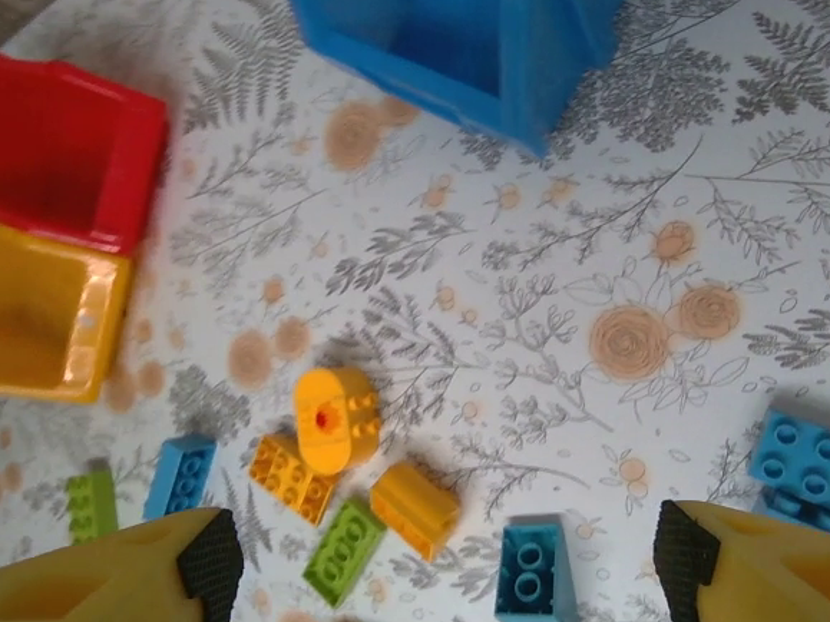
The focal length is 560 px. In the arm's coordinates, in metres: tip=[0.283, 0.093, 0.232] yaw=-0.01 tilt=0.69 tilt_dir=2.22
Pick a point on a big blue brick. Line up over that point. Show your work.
Big blue brick: pixel (185, 459)
Going straight down, the gripper lands at: (635, 417)
Offset right in the picture: about -0.298 m
Offset up in the picture: about -0.033 m
Picture right, in the arm's axes = (cos(yaw), sin(yaw)) = (cos(-0.01), sin(-0.01)) = (1.000, -0.010)
Picture up, in the arm's axes = (-sin(yaw), cos(yaw)) = (0.010, 1.000)
Move = offset right * picture right + offset up * picture up = -0.298 * (1.000, -0.010) + (-0.033) * (0.010, 1.000) = (-0.298, -0.030) m
Goal = tip + move = (0.283, 0.093) + (-0.298, -0.030) = (-0.015, 0.063) m
Distance to move = sqrt((-0.298)^2 + (-0.030)^2) = 0.300 m
Lined up before moving (within 0.02 m)? 0.300 >= 0.02, so no
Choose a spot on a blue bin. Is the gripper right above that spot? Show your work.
Blue bin: pixel (488, 58)
Going straight down, the gripper lands at: (635, 417)
Offset right in the picture: about -0.070 m
Offset up in the picture: about 0.207 m
Picture right, in the arm's axes = (cos(yaw), sin(yaw)) = (cos(-0.01), sin(-0.01)) = (1.000, -0.010)
Picture up, in the arm's axes = (-sin(yaw), cos(yaw)) = (0.010, 1.000)
Move = offset right * picture right + offset up * picture up = -0.070 * (1.000, -0.010) + 0.207 * (0.010, 1.000) = (-0.068, 0.208) m
Goal = tip + move = (0.283, 0.093) + (-0.068, 0.208) = (0.215, 0.301) m
Distance to move = sqrt((-0.068)^2 + 0.208^2) = 0.219 m
Lined up (within 0.02 m)? 0.219 >= 0.02, so no
